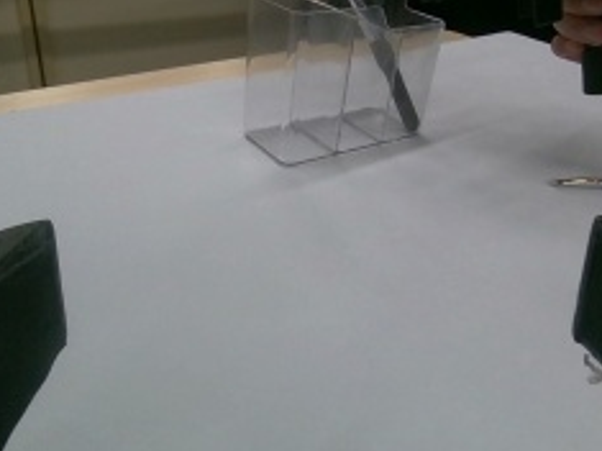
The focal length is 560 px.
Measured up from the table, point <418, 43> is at 72 millimeters.
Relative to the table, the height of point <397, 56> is 66 millimeters.
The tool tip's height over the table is 107 millimeters.
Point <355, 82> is 53 millimeters above the table.
